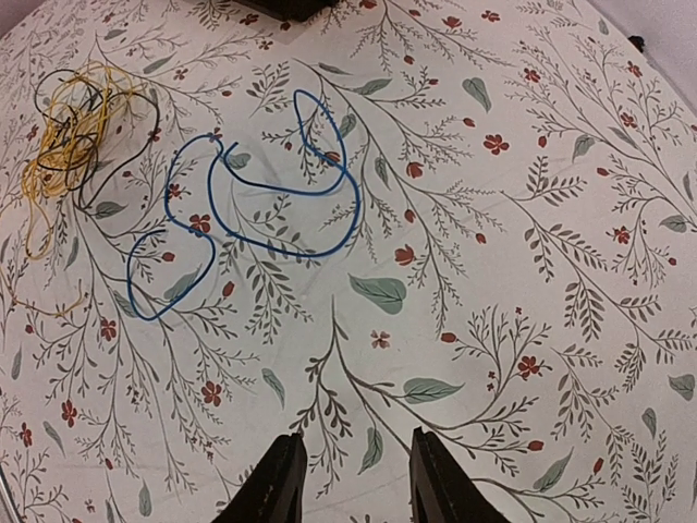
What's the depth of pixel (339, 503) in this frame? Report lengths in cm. Roughly 17.5 centimetres.
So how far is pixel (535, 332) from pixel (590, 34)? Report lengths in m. Roughly 0.287 metres.
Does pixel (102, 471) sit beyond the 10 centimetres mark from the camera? Yep.
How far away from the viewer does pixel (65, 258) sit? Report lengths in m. Roughly 0.226 metres.
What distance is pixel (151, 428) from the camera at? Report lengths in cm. Roughly 19.1 centimetres.
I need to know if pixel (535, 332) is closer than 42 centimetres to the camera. Yep.
